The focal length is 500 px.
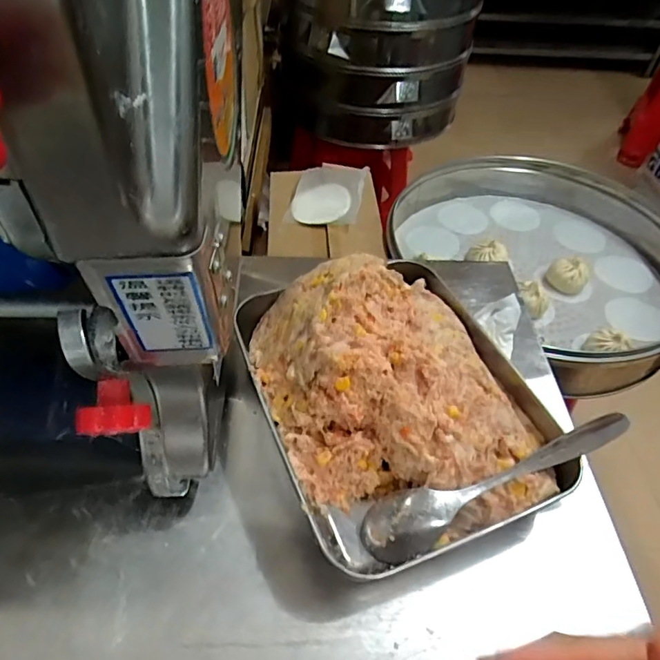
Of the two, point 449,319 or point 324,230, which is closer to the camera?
point 449,319

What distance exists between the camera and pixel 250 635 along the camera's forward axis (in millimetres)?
317

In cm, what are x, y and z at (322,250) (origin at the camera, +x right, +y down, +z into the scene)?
(-1.2, -13.6, 85.6)

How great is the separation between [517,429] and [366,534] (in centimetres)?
13.2

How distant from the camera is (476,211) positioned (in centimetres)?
103.2

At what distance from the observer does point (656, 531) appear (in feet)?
3.872

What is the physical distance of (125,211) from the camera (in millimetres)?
168

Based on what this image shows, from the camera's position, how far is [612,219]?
100.4 cm

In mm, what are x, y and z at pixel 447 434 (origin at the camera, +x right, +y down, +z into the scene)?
(81, 72, 342)

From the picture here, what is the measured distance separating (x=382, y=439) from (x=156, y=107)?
0.828 feet

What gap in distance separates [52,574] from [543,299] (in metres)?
0.745

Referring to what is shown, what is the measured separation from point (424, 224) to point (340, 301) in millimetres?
666

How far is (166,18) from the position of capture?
169mm

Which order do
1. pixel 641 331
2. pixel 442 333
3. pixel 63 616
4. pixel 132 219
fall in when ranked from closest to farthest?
1. pixel 132 219
2. pixel 63 616
3. pixel 442 333
4. pixel 641 331

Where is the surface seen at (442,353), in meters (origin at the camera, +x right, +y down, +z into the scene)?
(0.088, 0.018, 0.389)

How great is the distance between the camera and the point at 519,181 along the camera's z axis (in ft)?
3.491

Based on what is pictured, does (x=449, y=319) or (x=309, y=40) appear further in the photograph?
(x=309, y=40)

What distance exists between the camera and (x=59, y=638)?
0.307 metres

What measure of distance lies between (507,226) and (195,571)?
2.888ft

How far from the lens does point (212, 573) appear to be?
0.337 meters

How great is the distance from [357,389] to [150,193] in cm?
21.1

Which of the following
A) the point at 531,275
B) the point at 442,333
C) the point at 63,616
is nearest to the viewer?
the point at 63,616

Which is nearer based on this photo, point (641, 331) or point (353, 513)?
point (353, 513)
